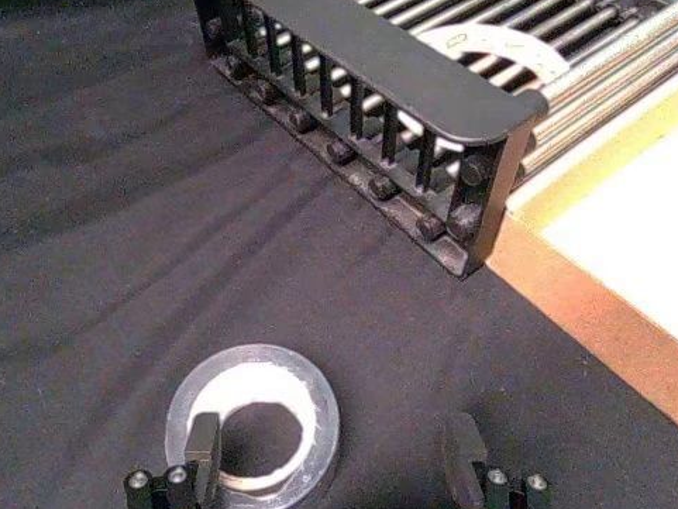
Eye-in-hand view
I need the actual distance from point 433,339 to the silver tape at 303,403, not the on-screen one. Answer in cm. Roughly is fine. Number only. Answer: 6
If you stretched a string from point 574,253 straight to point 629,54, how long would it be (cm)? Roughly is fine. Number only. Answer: 8
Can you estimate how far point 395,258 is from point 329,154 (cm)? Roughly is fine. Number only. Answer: 7
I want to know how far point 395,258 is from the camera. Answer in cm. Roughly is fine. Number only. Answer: 25
